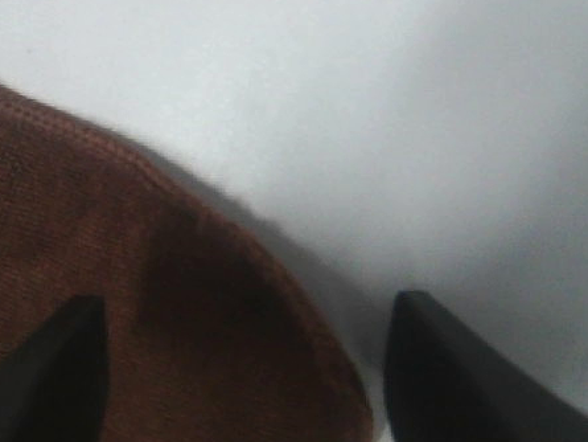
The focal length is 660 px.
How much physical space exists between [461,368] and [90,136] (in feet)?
0.298

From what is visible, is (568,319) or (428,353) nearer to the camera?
(428,353)

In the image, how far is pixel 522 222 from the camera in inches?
5.13

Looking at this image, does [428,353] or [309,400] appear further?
[309,400]

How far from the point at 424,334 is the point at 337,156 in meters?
0.044

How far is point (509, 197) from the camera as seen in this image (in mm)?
130

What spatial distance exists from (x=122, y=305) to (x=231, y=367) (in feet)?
0.090

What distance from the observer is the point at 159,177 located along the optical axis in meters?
0.140

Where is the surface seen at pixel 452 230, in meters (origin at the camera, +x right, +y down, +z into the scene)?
(0.031, 0.002, 0.133)

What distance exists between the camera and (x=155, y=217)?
140 millimetres

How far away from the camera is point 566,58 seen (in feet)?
0.408

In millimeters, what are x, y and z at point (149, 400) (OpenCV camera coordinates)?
(-32, 39, 147)

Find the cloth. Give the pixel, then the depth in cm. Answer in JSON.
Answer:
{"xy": [20, 248], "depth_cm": 14.5}

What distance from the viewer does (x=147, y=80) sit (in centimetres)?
14.1

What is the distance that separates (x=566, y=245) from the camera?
130 millimetres

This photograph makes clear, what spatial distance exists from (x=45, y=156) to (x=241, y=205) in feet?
0.148

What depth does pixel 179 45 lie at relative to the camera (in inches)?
5.46
